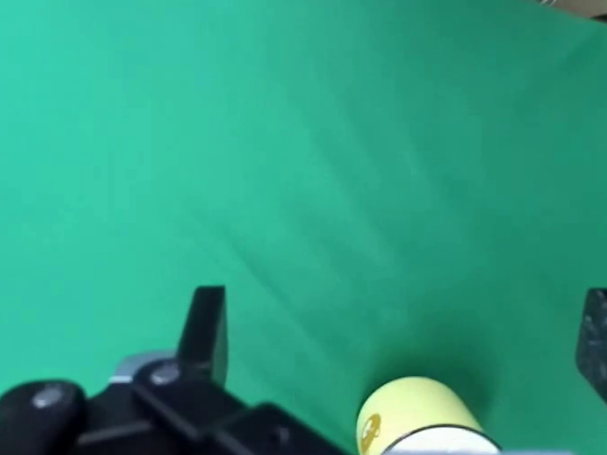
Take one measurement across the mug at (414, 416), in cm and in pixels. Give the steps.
Physical size ≈ 8.3 cm
Endpoints: (356, 421), (471, 413)
Size in pixels = √((471 − 356)² + (421 − 413)²) = 115 px
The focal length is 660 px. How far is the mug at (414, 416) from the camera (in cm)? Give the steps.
Depth = focal length × physical size / size in pixels = 660 × 8.3 / 115 = 47.6 cm
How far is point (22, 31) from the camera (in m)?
0.434
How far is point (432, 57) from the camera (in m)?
0.448
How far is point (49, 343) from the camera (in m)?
0.483
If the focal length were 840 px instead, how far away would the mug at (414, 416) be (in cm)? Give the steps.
Depth = focal length × physical size / size in pixels = 840 × 8.3 / 115 = 60.6 cm
